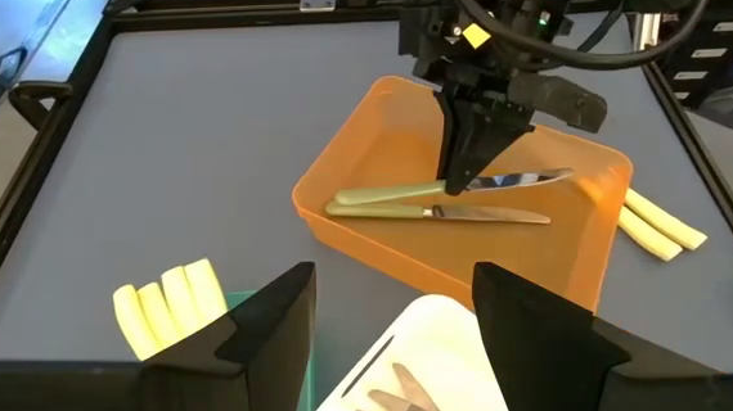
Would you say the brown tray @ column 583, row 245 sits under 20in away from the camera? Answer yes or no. yes
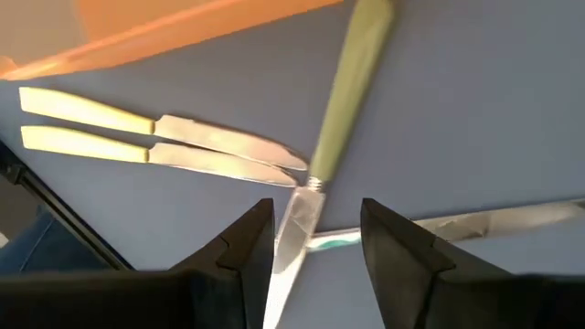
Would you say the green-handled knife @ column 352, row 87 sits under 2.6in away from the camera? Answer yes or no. no
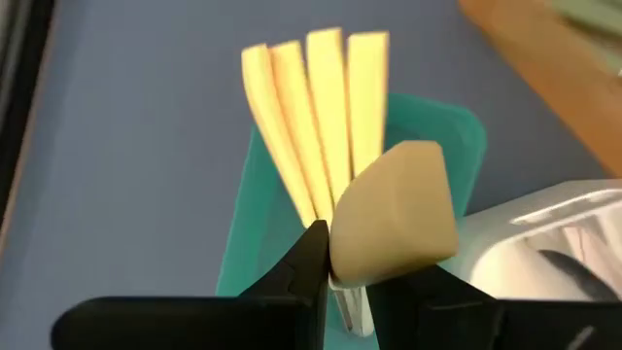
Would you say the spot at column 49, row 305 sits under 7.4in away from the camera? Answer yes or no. no
